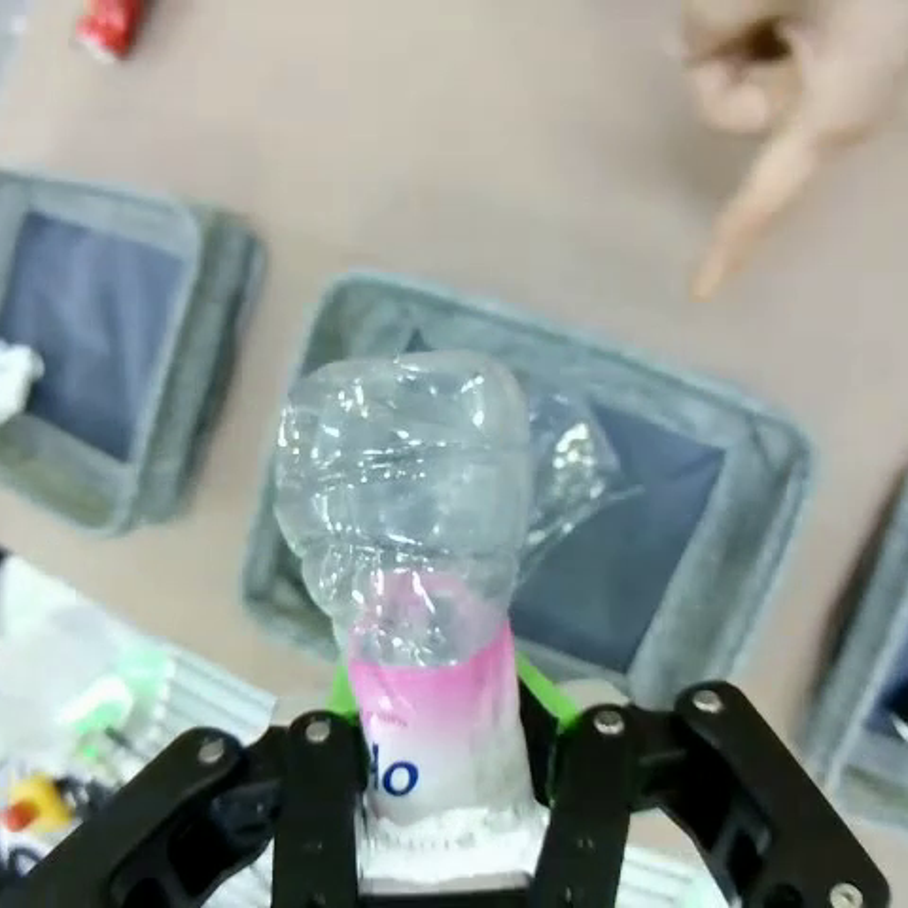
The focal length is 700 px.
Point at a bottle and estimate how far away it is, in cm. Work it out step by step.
Pixel: (401, 464)
Endpoints: (402, 358), (402, 823)
Span in the image = 823 − 358 = 465 px
Actual span ≈ 7.8 cm
Distance = focal length × actual span / span in the image = 700 × 7.8 / 465 = 11.7 cm
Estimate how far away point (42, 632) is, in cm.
66.0
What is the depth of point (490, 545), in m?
0.11
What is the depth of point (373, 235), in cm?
43.7
